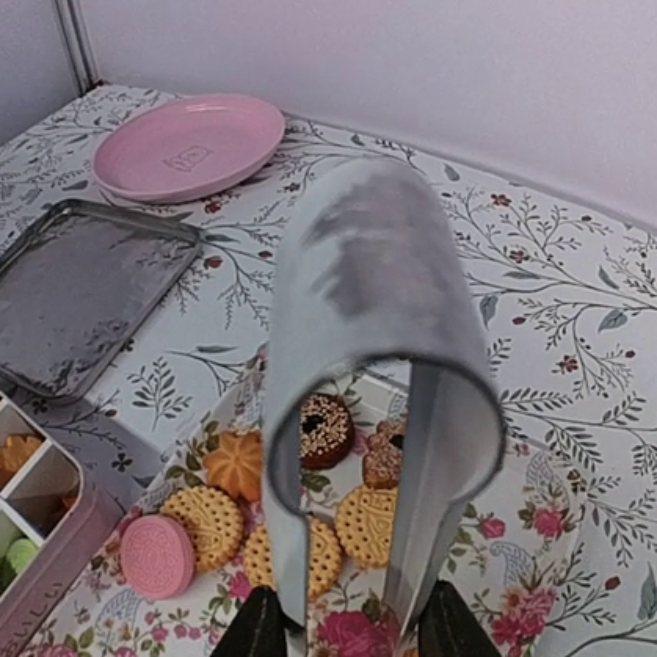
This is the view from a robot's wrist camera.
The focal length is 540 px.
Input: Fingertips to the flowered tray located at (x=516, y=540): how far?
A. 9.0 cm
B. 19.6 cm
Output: B
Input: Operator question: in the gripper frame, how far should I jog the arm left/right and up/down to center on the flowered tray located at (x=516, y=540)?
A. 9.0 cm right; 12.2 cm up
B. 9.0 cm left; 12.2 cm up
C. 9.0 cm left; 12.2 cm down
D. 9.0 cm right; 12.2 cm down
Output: D
